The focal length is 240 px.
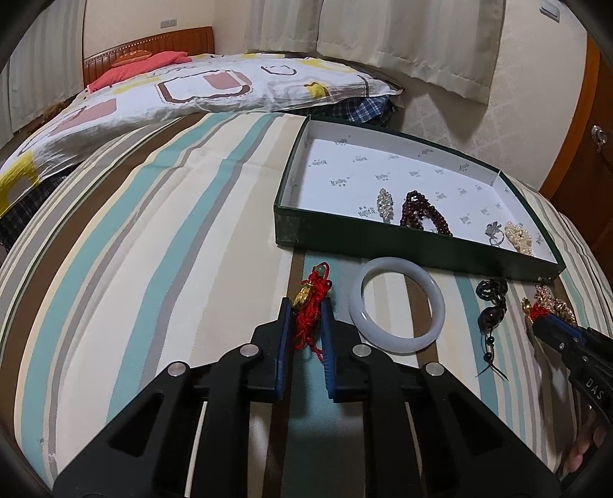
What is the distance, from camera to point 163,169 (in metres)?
0.225

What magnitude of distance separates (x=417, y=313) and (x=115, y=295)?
209mm

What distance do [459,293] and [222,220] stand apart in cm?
19.9

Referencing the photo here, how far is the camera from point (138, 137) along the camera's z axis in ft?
1.000

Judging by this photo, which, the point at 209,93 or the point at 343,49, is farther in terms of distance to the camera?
the point at 343,49

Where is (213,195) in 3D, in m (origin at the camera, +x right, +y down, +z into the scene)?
(-0.085, -0.047, 0.201)

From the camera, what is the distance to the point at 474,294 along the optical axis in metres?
0.156

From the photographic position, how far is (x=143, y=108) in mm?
363

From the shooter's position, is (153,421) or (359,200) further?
(359,200)

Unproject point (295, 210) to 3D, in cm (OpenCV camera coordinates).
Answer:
(-0.7, -2.2, 14.2)

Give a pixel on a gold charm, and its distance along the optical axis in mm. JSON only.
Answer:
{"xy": [304, 299], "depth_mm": 119}

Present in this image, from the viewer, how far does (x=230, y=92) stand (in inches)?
19.57

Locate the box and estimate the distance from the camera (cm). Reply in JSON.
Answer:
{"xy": [383, 245], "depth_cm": 15.6}

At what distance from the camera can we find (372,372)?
62mm

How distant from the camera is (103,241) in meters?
0.150

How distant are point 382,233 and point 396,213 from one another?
7.6 centimetres

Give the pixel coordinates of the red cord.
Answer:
(307, 326)

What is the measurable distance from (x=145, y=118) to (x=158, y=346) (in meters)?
0.491

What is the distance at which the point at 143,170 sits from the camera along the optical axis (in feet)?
0.737
